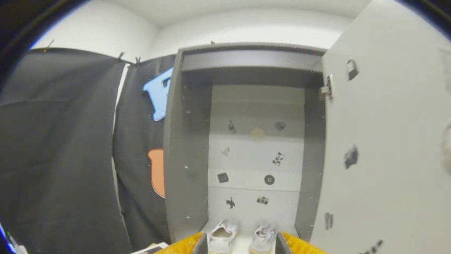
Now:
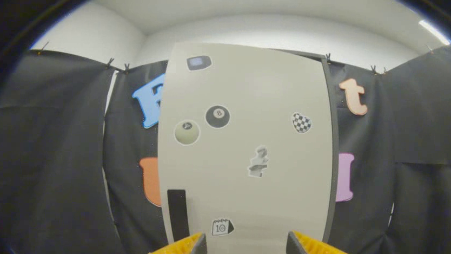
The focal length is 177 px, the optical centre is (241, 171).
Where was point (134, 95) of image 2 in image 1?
[145, 87]
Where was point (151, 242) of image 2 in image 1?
[155, 232]
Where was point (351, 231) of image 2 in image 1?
hidden
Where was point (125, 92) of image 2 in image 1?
[136, 85]
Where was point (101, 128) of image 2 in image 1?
[112, 120]
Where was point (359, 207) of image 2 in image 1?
hidden
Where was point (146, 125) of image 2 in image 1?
[156, 117]
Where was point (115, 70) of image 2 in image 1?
[126, 63]
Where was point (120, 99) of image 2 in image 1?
[131, 91]
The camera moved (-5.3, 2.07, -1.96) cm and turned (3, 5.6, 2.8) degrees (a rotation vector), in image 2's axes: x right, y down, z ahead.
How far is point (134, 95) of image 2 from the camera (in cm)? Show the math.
In image 1: (145, 87)
Lens distortion: too large to triangulate
Estimated depth ≈ 89.0 cm
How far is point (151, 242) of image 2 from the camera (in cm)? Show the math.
In image 1: (155, 232)
Lens distortion: too large to triangulate
Estimated depth ≈ 86.7 cm
